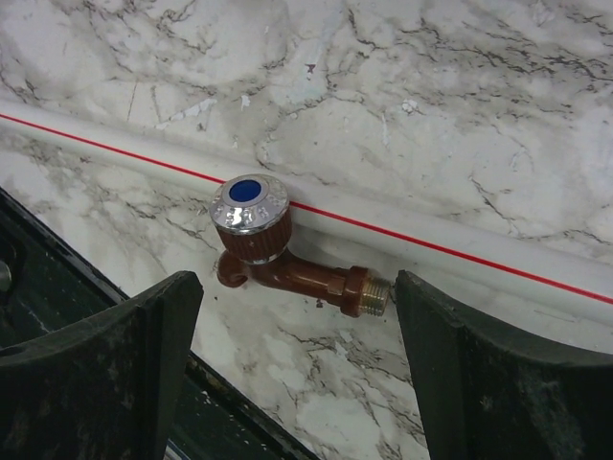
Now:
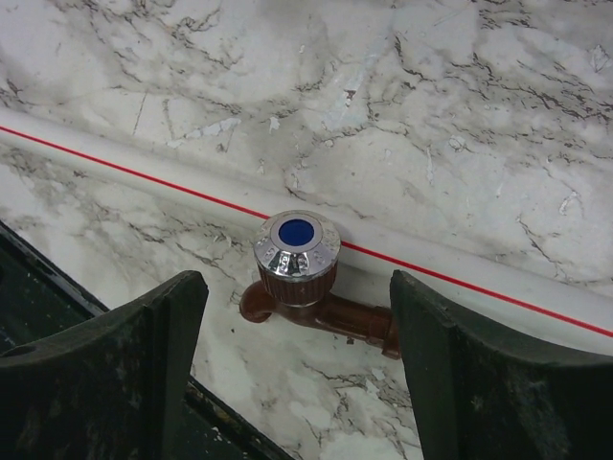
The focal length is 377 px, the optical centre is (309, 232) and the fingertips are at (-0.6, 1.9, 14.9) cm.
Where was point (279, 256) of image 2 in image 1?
[227, 212]
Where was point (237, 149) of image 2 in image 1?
[214, 127]
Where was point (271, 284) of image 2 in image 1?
[226, 240]
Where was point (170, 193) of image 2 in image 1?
[155, 170]
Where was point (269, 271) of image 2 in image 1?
[220, 226]
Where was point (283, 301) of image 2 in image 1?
[241, 257]
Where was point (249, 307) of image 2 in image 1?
[224, 272]
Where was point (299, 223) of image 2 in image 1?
[249, 183]
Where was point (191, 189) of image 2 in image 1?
[171, 164]
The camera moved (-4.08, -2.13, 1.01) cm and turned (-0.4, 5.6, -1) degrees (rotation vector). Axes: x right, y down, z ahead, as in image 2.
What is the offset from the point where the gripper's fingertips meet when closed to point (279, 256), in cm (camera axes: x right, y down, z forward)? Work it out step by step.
Same point in image 1: (227, 212)
Lens distortion: small
Corrected for the turn = (227, 212) rotated by (0.4, -5.6, 1) degrees = (188, 207)
Disparity in x = 188 − 279 = -91 px
Pixels from centre = 188 − 309 = -121 px
Depth = (focal length × move right − pixels from centre × move ahead) / disparity = (377 × (-4.08) − (-121) × 1.01) / (-91) = (-1538.16 − (-122.21)) / (-91) = -1415.95 / (-91) = 15.6 cm
Right of the camera = (x − centre x) × depth / focal length = (279 − 309) × 15.6 / 377 = -1.2 cm
Down from the camera = (y − centre y) × depth / focal length = (256 − 232) × 15.6 / 377 = 1.0 cm
From the fingertips = (right, down, depth) − fingertips = (-1.2, 1.0, 15.6) − (-0.6, 1.9, 14.9) = (-0.6, -0.9, 0.7) cm
Would closing now pinch that exact spot? maybe
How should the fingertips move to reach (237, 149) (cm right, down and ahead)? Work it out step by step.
Same point in image 1: (214, 127)
Lens distortion: small
Corrected for the turn = (214, 127) rotated by (0.4, -5.6, 1) degrees = (175, 119)
Disparity in x = 175 − 237 = -62 px
Pixels from centre = 175 − 309 = -134 px
Depth = (focal length × move right − pixels from centre × move ahead) / disparity = (377 × (-4.08) − (-134) × 1.01) / (-62) = (-1538.16 − (-135.34)) / (-62) = -1402.82 / (-62) = 22.6 cm
Right of the camera = (x − centre x) × depth / focal length = (237 − 309) × 22.6 / 377 = -4.3 cm
Down from the camera = (y − centre y) × depth / focal length = (149 − 232) × 22.6 / 377 = -5.0 cm
From the fingertips = (right, down, depth) − fingertips = (-4.3, -5.0, 22.6) − (-0.6, 1.9, 14.9) = (-3.7, -6.9, 7.7) cm
Would closing now pinch that exact spot? no
